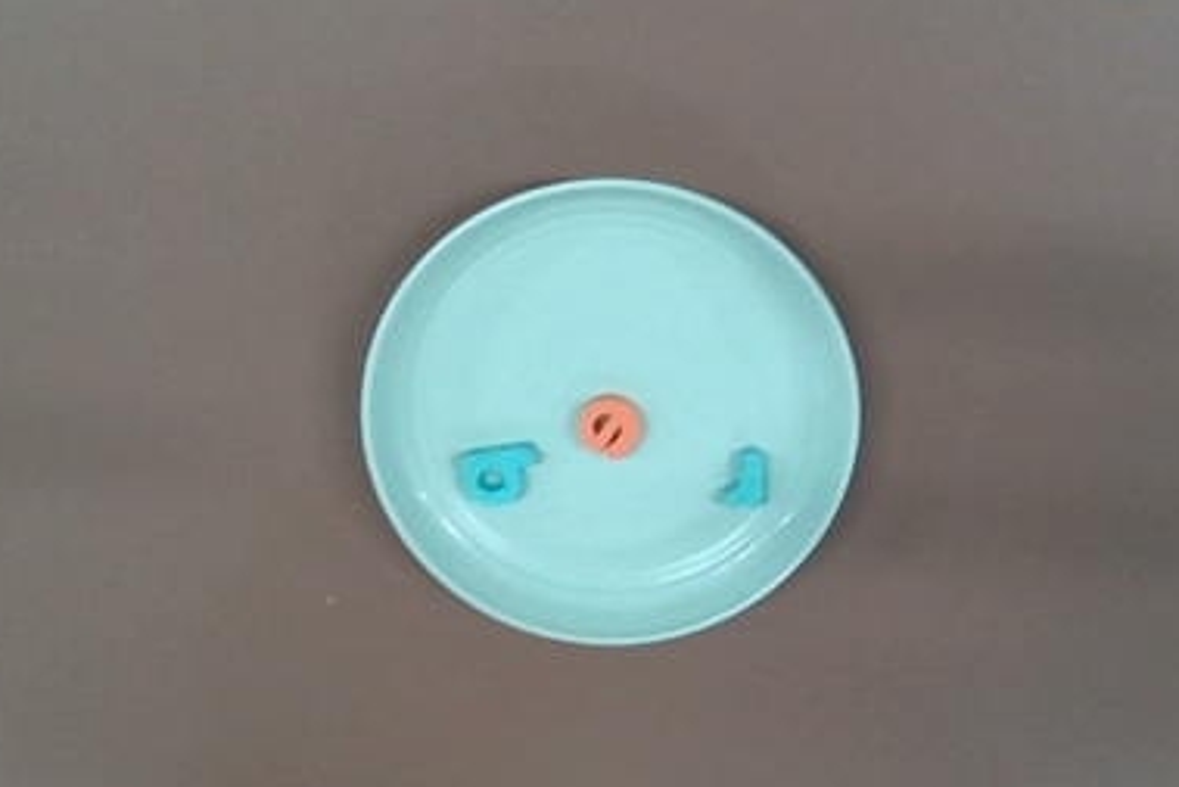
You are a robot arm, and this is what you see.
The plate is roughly 7.8 in across.
